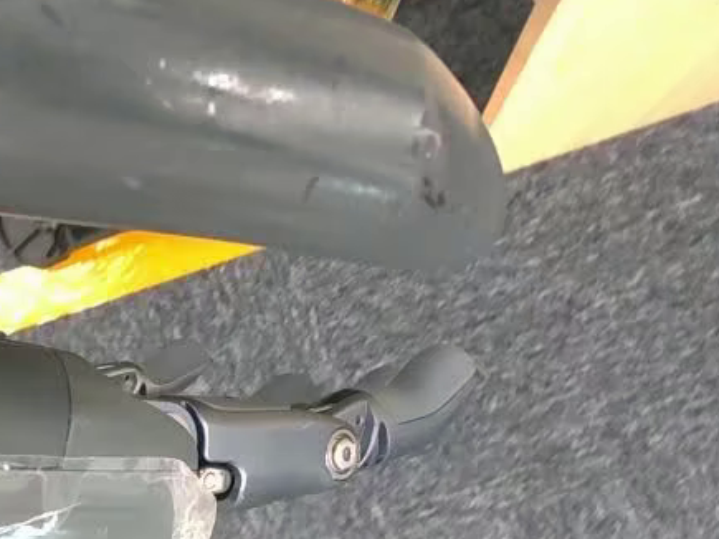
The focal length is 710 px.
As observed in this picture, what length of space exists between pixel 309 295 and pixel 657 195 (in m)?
0.352

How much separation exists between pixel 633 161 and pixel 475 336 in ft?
0.766

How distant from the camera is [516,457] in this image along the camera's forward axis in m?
0.697

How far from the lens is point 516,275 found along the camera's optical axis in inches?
28.26

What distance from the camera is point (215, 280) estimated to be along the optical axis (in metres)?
0.714

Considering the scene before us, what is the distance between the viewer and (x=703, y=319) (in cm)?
71.5

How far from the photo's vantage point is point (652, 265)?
2.363 feet

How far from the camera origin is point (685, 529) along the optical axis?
2.266ft

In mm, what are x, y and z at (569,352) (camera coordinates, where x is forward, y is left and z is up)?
(709, -198, -80)

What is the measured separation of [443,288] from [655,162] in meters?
0.241

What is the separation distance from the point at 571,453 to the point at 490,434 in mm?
76

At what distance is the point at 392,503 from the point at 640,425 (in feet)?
0.801

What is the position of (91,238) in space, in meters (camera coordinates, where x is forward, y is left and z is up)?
(0.698, 0.273, 0.031)

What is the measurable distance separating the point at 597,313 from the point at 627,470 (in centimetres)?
14.8

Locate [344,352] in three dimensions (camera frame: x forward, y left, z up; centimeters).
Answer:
(70.7, 1.7, -8.2)

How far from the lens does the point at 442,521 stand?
0.688 meters

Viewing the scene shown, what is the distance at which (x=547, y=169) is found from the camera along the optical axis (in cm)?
73.1

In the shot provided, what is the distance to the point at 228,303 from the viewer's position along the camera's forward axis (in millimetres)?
711
